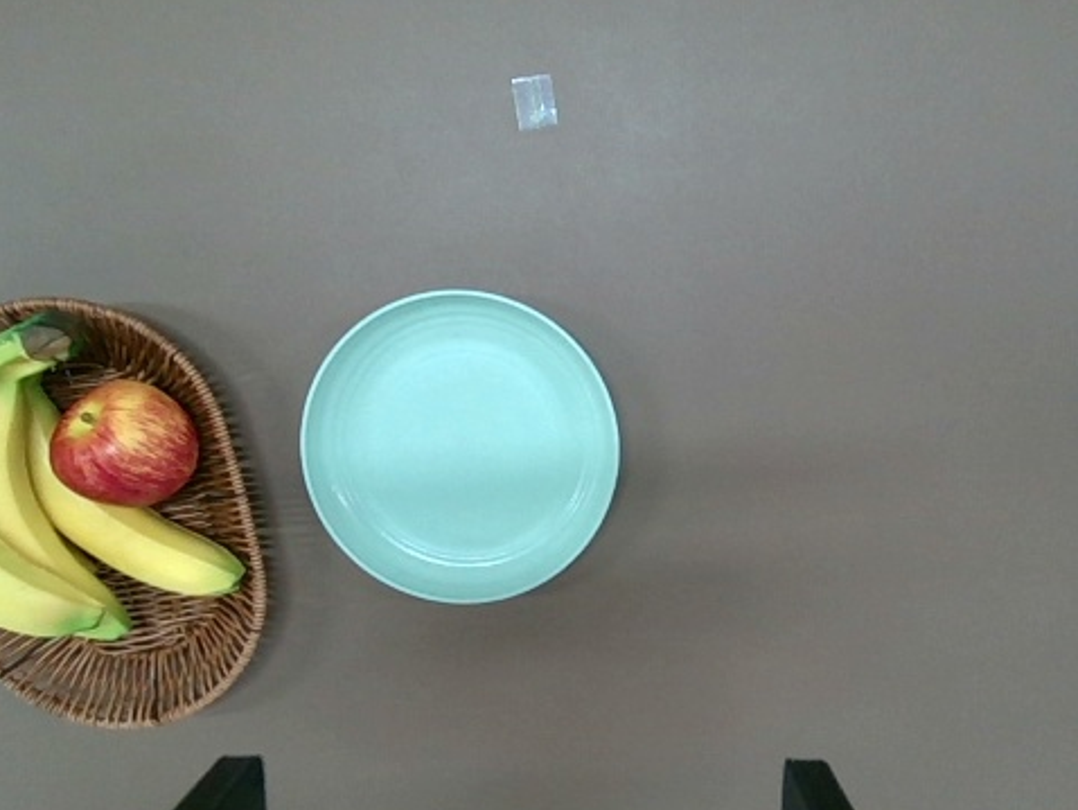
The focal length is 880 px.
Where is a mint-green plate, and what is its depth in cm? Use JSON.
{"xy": [458, 447], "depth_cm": 56.3}
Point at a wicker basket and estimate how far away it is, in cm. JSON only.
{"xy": [217, 608], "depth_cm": 57.7}
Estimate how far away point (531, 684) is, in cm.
59.8
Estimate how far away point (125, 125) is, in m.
0.53
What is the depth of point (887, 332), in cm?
55.2
